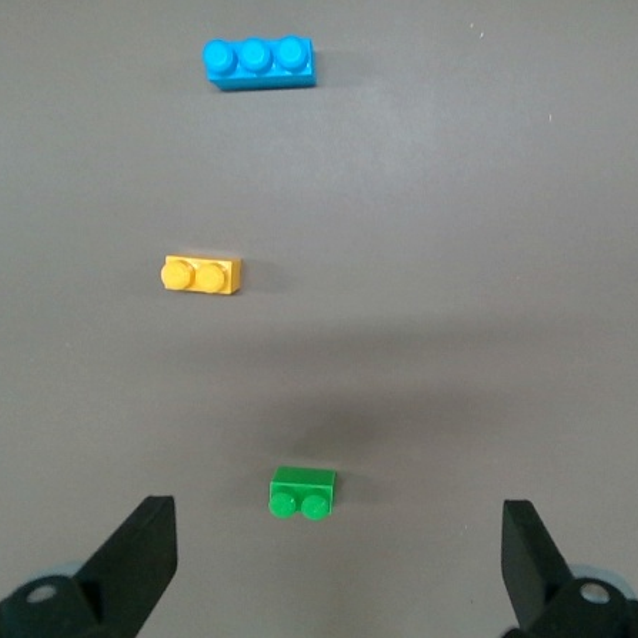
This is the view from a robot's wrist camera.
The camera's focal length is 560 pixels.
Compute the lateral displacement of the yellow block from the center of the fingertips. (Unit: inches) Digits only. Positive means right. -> -6.1
